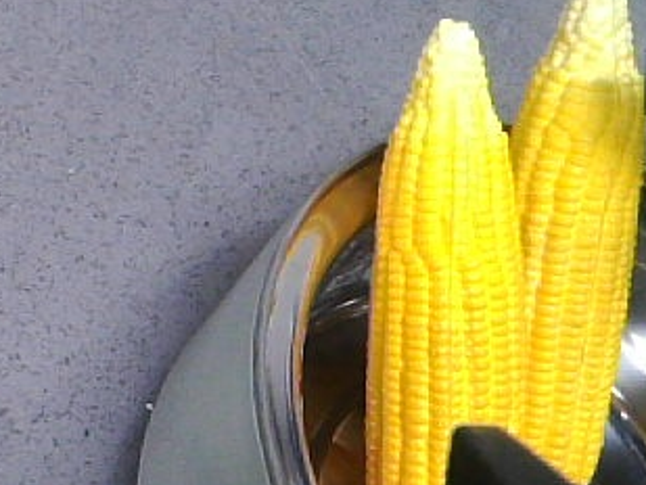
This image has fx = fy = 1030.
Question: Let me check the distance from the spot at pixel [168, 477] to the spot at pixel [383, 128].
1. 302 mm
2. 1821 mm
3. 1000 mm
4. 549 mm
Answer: 1

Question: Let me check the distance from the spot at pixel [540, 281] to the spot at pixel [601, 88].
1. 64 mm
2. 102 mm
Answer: 1

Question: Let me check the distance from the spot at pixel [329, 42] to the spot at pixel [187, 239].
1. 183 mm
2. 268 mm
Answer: 1

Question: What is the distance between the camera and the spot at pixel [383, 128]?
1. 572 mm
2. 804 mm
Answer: 1

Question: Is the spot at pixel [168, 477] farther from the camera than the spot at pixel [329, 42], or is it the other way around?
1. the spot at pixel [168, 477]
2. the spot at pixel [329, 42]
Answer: 2

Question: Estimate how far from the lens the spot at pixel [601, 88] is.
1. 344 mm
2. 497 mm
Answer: 1

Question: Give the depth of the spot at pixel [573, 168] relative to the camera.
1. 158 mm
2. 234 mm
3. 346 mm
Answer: 3

